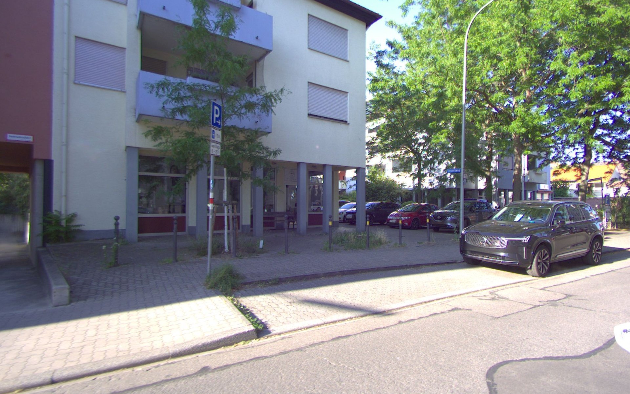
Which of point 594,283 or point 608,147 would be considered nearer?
point 594,283

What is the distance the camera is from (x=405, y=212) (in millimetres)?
17980

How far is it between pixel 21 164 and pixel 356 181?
13174 mm

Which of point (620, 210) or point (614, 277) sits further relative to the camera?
point (620, 210)

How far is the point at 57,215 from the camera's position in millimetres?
9531

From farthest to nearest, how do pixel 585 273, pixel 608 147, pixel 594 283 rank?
pixel 608 147 > pixel 585 273 > pixel 594 283

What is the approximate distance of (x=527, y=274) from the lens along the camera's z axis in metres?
7.84

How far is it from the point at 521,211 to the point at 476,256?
279cm

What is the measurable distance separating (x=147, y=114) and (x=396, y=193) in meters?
28.6

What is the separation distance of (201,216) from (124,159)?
9.28 ft

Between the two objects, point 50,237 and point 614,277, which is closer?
point 614,277

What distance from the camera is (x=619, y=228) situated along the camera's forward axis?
738 inches

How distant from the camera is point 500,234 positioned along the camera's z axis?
25.2ft

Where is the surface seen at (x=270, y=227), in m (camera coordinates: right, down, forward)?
(-2.16, 1.24, 14.75)

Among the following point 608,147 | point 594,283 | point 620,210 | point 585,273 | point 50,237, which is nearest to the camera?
point 594,283

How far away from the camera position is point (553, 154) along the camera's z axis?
25.6 m

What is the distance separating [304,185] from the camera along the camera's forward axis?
15675mm

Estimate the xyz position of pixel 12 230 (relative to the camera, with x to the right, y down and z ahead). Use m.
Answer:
(-28.83, 2.83, 30.53)

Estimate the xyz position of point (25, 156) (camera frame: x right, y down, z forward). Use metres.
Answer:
(-9.56, -1.34, 10.57)

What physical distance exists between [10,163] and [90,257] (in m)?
6.92

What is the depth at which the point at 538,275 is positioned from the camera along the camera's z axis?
7.64 m

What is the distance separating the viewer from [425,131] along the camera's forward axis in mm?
14572

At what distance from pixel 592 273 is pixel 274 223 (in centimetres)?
1118
